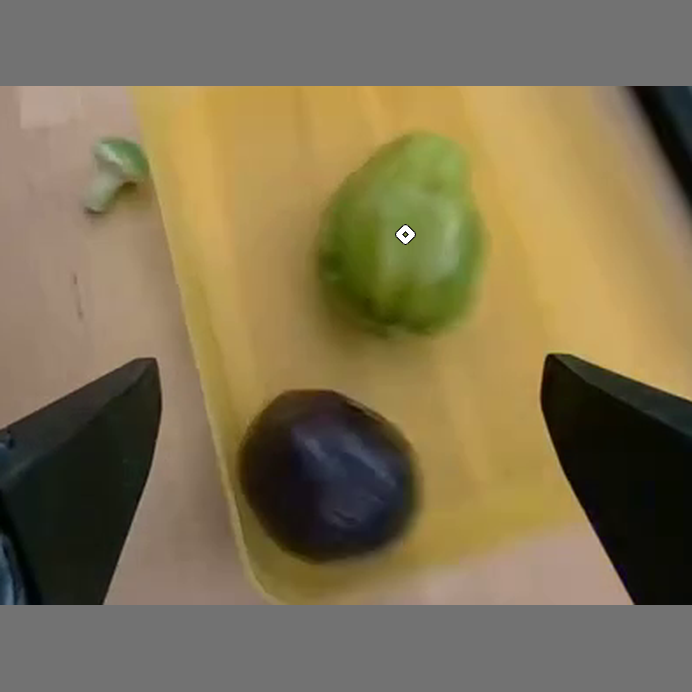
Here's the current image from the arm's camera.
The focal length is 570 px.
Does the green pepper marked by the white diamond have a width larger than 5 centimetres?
Yep
